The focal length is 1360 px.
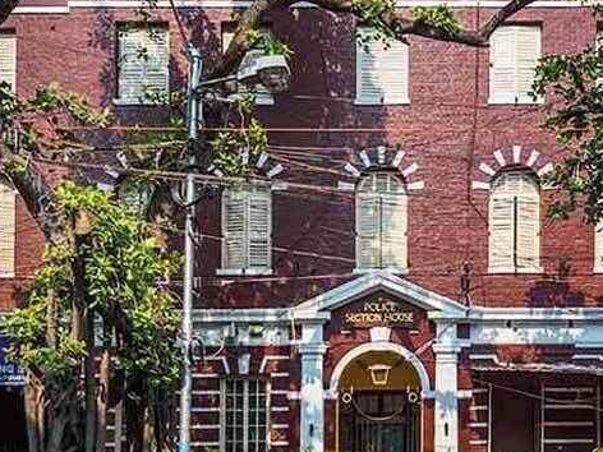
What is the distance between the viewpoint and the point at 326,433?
1140 inches

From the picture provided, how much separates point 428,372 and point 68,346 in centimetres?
945

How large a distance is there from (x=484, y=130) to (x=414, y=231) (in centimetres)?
269

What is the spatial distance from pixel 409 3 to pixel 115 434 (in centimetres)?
1136

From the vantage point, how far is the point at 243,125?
27738mm

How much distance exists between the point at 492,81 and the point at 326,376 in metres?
7.42

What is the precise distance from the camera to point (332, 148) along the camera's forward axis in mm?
29780

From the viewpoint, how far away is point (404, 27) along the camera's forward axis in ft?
78.4

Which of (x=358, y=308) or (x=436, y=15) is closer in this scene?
(x=436, y=15)

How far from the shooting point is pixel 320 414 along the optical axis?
28.9 metres

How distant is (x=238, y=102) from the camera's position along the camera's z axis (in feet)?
80.0

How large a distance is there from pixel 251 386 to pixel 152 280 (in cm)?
774

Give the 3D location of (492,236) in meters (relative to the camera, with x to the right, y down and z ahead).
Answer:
(4.17, 0.24, 29.57)

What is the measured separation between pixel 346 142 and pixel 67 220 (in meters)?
9.22

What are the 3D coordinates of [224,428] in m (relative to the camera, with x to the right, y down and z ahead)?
(-1.67, 4.39, 29.58)

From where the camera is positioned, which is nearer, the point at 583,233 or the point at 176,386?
the point at 176,386

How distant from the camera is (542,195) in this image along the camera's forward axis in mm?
29499

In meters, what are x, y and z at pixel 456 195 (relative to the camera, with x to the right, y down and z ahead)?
(3.38, -0.65, 29.54)

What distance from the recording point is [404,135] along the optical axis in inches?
1171

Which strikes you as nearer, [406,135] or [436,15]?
[436,15]

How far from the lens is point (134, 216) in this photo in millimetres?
22696
